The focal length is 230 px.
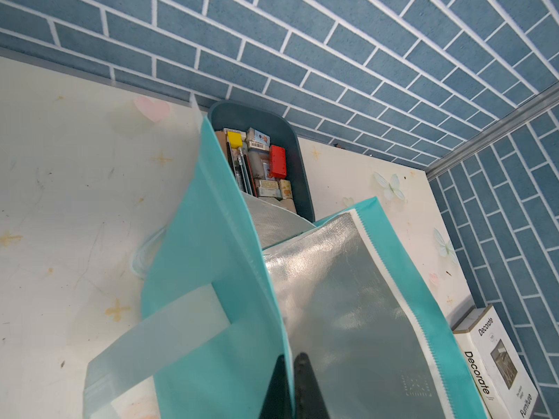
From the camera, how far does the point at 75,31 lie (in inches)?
14.49

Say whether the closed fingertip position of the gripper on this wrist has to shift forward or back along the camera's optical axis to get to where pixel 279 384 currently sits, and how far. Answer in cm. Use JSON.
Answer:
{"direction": "back", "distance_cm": 1.9}

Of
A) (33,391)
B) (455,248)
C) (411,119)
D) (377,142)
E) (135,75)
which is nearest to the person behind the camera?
(33,391)

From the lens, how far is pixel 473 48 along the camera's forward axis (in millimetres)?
444

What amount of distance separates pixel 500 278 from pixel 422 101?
1.677ft

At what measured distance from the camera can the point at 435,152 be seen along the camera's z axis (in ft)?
2.400

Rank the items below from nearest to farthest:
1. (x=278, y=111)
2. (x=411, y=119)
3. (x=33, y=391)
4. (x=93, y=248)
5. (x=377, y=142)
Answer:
1. (x=33, y=391)
2. (x=93, y=248)
3. (x=278, y=111)
4. (x=411, y=119)
5. (x=377, y=142)

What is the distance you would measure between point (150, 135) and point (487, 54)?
25.48 inches

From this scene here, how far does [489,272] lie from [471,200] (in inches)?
8.08

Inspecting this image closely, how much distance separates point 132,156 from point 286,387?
402 millimetres

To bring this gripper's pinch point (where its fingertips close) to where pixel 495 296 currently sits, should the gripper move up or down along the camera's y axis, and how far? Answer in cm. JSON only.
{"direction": "down", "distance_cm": 17.6}

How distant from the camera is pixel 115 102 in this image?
40.5 cm

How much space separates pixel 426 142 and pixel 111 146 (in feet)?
2.481

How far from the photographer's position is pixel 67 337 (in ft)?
0.862

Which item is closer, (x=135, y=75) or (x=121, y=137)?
(x=121, y=137)

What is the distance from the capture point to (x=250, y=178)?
420 millimetres

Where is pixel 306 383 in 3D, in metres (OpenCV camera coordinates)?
(0.009, 0.052, 0.072)

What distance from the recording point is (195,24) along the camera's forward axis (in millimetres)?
371

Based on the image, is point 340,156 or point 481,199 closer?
point 340,156

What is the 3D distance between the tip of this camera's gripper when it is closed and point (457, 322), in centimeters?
68.2

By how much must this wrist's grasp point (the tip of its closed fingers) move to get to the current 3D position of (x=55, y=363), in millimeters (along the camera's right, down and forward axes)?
(-240, 95, 158)

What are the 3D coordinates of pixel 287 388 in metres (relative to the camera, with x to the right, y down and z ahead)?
(0.003, 0.053, 0.070)

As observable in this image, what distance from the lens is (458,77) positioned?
1.627 feet

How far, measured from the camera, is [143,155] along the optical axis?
388 mm

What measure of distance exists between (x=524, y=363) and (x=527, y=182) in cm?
44.2

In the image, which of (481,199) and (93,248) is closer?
(93,248)

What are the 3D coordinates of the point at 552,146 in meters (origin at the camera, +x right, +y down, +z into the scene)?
(0.685, -0.148, 0.558)
